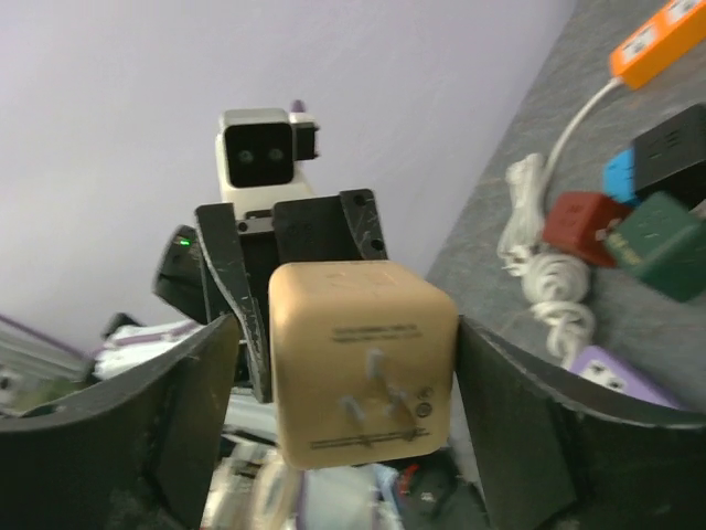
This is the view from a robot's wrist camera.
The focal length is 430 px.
Q: Which is closer to the camera if you compare point column 299, row 419 and point column 117, row 46? Answer in a sentence.
A: Looking at point column 299, row 419 and point column 117, row 46, the camera sits closer to point column 299, row 419.
Q: Is point column 644, row 194 in excess of 60 cm from the lens?
A: No
Q: Estimate the depth separation of point column 692, row 399 relative to point column 248, row 301. Answer in a sentence.
A: The distance from the camera to point column 692, row 399 exceeds that to point column 248, row 301 by 10.1 cm.
Q: From where this photo was taken, how far away is point column 660, row 508? Answer in a sentence.
A: The estimated depth of point column 660, row 508 from the camera is 5.5 cm.
Q: Could you estimate how far point column 267, row 346 is from the camera? Answer in a sentence.
A: From where the picture was taken, point column 267, row 346 is about 17.5 cm away.
